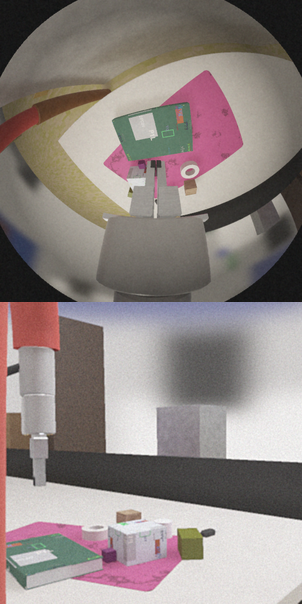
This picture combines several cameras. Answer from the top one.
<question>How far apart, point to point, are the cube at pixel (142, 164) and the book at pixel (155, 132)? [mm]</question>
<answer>107</answer>
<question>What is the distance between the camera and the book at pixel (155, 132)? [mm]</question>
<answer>234</answer>
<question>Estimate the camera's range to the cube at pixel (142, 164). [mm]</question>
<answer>292</answer>
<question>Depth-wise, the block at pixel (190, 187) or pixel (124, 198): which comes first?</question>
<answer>block at pixel (190, 187)</answer>
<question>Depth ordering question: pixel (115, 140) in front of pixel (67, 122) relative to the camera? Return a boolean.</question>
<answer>true</answer>
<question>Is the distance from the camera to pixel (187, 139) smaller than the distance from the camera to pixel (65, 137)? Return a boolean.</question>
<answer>true</answer>
